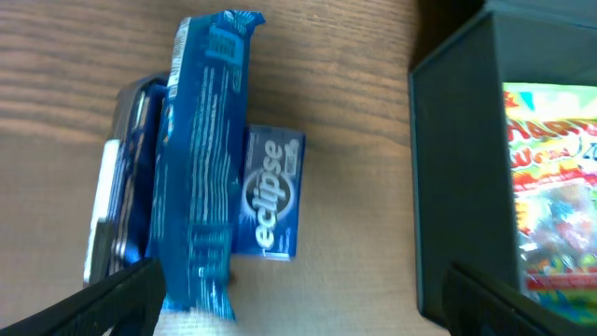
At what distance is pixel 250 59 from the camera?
0.710 ft

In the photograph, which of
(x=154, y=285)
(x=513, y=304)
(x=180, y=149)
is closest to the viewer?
(x=513, y=304)

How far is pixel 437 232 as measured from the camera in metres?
0.201

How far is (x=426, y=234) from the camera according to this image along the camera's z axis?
21.1 cm

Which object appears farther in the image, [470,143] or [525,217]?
[525,217]

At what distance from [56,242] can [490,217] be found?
246mm

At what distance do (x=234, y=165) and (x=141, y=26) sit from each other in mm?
123

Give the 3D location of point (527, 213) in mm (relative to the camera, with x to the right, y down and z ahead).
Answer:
(166, 33, 219)

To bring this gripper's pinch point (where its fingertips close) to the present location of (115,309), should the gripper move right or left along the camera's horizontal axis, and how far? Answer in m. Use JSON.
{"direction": "left", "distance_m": 0.044}

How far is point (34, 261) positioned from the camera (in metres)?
0.171

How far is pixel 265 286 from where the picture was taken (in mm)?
194

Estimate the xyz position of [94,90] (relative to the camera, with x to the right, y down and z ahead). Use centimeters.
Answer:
(-13.2, -5.0, 19.2)

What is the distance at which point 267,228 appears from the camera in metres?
0.177

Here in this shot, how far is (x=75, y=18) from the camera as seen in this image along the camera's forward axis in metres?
0.197

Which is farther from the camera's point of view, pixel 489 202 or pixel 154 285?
pixel 489 202

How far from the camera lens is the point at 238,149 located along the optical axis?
6.91 inches

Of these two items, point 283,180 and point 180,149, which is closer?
point 180,149

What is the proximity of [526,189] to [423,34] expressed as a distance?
14.6 centimetres

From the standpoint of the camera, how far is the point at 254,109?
0.693ft

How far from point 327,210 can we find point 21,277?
18.3cm

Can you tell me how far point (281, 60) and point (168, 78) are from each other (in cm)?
8.1

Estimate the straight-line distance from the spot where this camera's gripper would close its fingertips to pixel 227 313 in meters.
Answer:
0.083

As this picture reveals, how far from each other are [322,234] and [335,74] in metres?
0.119

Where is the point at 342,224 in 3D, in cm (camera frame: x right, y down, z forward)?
(2.9, 3.9, 21.1)

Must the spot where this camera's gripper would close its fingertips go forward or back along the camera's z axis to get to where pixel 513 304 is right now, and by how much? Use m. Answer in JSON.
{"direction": "back", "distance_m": 0.030}

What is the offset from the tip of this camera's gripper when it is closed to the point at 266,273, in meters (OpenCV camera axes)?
(-0.021, 0.034, 0.101)

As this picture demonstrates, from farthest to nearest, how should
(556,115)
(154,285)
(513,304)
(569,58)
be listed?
1. (556,115)
2. (569,58)
3. (154,285)
4. (513,304)
